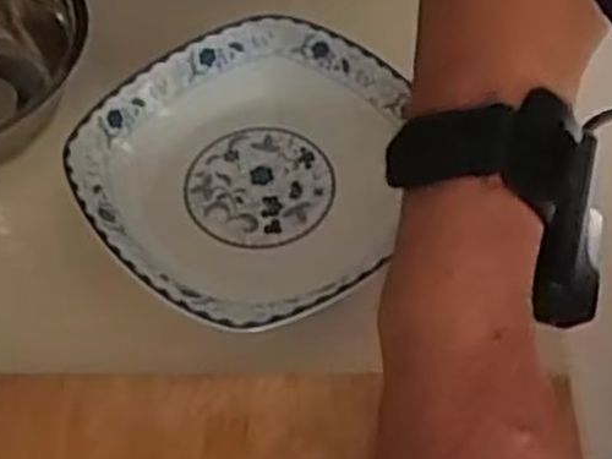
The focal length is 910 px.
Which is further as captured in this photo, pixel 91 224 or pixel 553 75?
pixel 91 224

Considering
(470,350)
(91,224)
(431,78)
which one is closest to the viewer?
(470,350)

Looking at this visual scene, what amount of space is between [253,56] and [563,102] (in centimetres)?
28.5

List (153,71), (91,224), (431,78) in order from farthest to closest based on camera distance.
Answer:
(153,71), (91,224), (431,78)

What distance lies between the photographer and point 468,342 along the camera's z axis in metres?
0.270

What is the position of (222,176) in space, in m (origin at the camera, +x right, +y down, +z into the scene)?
(-0.048, -0.030, 0.521)

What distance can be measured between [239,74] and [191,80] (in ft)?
0.095

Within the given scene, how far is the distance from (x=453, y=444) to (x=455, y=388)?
1.6cm

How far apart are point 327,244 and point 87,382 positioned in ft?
0.480

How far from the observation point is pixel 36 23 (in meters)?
0.569

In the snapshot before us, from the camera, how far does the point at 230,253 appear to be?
1.599 feet

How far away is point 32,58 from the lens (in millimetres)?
580

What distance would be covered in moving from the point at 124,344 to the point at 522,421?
0.973 ft

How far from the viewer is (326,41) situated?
54.2 cm

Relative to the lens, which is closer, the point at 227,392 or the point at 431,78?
the point at 431,78

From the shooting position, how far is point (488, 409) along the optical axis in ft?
0.858

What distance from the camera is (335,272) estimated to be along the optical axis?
48.6 centimetres

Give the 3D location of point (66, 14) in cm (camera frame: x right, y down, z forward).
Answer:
(-14.3, -12.9, 54.9)

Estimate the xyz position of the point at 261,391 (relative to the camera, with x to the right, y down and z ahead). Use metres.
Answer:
(-0.021, 0.076, 0.424)

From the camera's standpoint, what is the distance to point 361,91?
534 mm

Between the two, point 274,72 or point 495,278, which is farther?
point 274,72

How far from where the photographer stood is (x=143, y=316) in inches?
19.77

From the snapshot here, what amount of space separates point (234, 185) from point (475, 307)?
0.865 feet
